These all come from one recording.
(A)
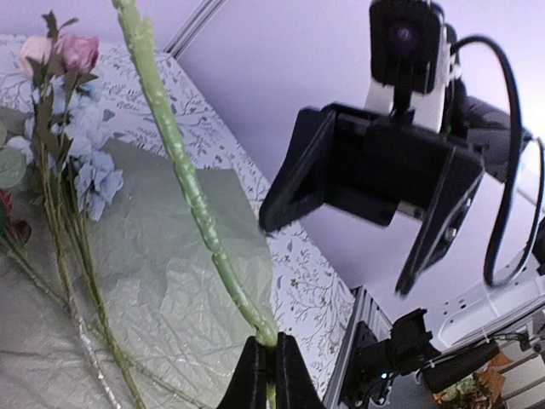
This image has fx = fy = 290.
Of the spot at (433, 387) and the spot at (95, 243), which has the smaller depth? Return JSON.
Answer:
{"value": "spot at (95, 243)"}
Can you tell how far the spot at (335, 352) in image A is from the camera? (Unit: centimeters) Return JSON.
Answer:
{"value_cm": 42}
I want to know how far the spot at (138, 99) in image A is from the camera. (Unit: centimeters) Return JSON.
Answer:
{"value_cm": 42}
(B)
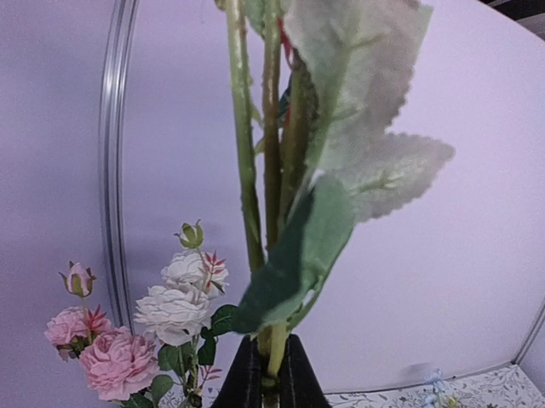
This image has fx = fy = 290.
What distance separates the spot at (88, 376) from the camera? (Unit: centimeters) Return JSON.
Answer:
{"value_cm": 18}
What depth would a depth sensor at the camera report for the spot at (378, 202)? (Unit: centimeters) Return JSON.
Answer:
{"value_cm": 7}
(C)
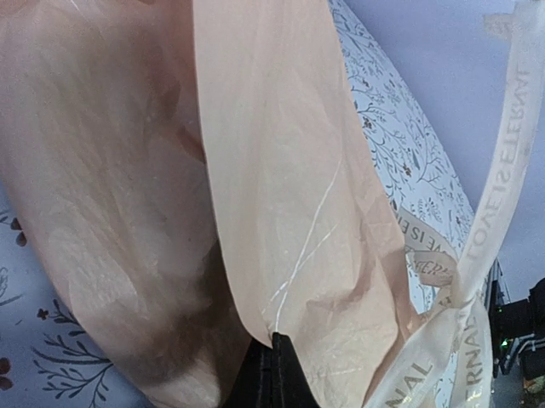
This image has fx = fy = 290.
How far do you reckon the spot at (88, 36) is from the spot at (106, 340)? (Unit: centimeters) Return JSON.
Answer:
{"value_cm": 12}
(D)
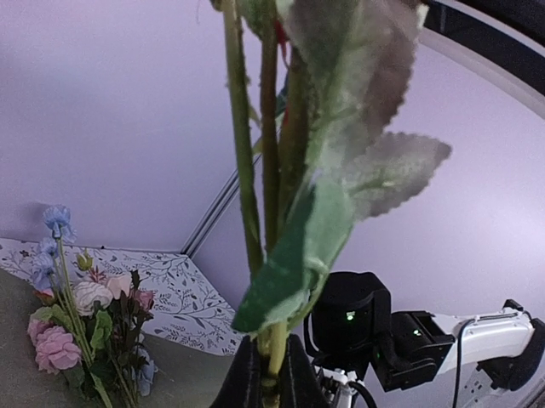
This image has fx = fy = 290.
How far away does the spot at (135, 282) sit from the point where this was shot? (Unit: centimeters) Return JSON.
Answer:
{"value_cm": 42}
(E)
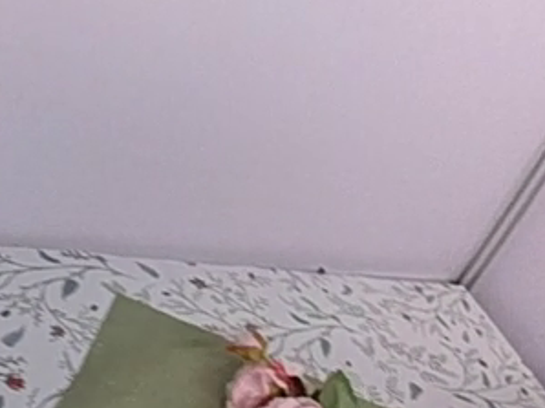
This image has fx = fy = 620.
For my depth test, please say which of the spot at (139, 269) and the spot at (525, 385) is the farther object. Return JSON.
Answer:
{"value": "spot at (525, 385)"}
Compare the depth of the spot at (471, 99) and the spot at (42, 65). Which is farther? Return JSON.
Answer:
{"value": "spot at (471, 99)"}
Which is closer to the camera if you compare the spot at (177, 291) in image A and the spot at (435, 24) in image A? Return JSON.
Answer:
{"value": "spot at (435, 24) in image A"}
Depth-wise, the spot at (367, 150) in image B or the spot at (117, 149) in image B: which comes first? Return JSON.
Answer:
{"value": "spot at (367, 150) in image B"}
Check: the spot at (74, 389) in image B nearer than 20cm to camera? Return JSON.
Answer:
{"value": false}
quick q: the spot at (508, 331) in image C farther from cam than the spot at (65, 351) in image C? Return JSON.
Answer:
{"value": true}
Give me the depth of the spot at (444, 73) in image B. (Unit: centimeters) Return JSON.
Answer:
{"value_cm": 44}
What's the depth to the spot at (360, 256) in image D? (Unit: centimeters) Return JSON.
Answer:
{"value_cm": 67}
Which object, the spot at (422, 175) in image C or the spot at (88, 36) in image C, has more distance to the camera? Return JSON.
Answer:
{"value": "spot at (422, 175) in image C"}
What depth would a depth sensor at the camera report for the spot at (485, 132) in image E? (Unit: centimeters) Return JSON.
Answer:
{"value_cm": 81}
